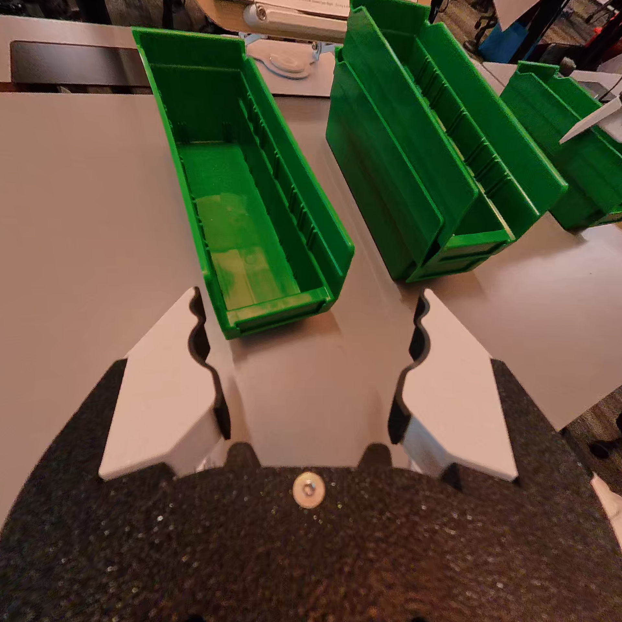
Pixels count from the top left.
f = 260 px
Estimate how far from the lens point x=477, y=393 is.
0.074 metres.

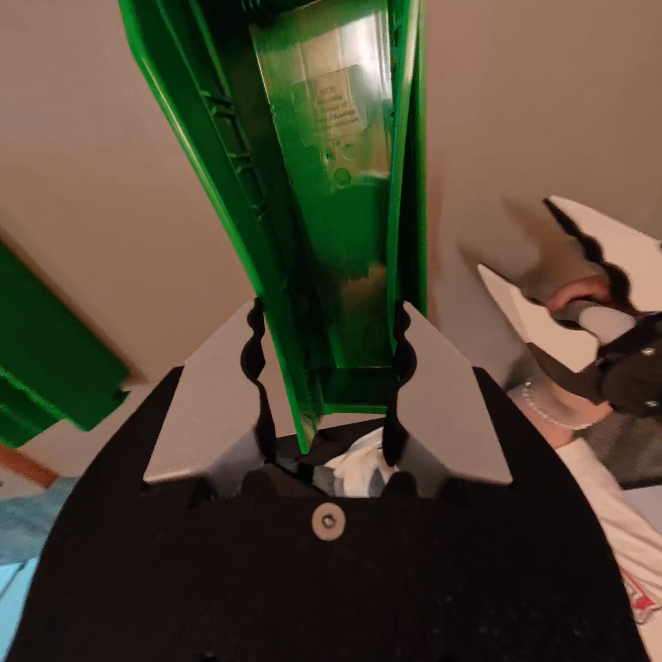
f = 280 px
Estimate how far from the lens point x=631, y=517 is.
0.378 metres.

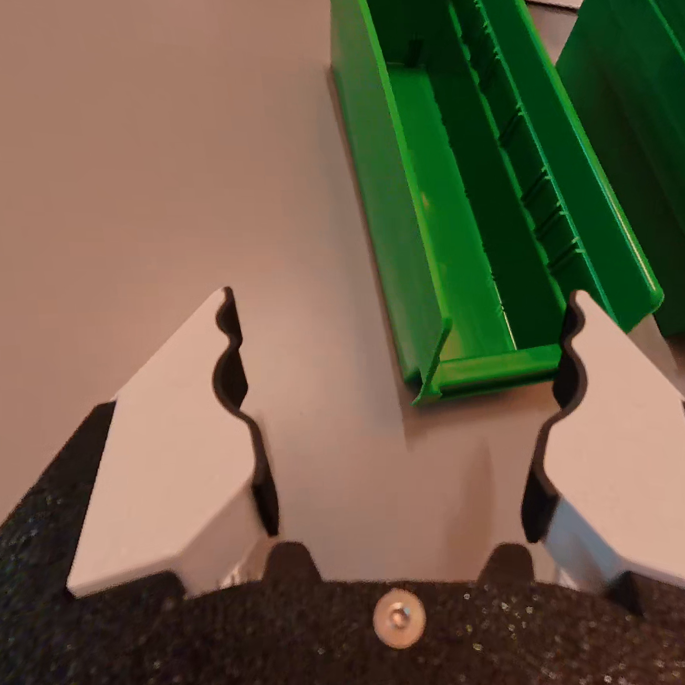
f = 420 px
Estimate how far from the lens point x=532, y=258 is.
0.231 metres.

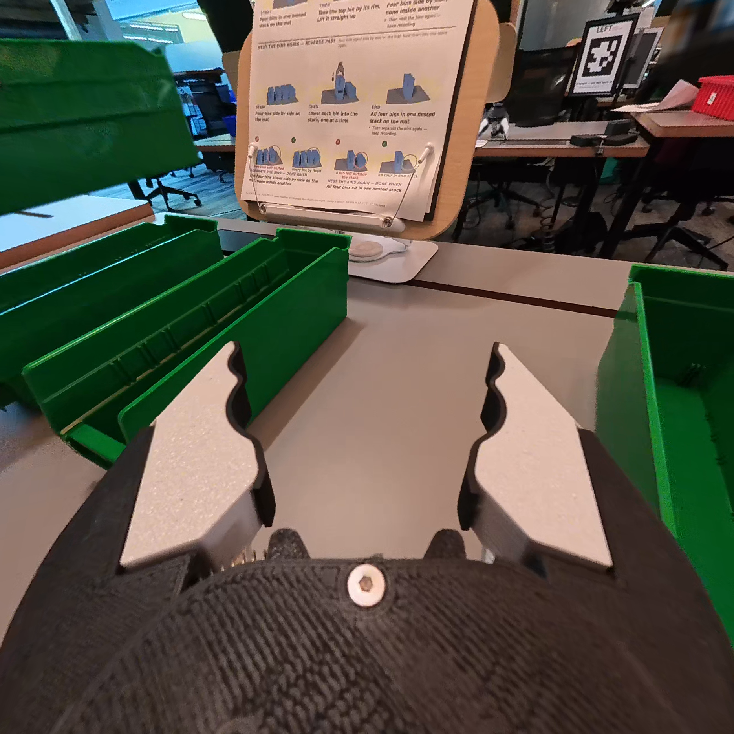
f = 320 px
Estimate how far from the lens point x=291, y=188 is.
0.430 metres.

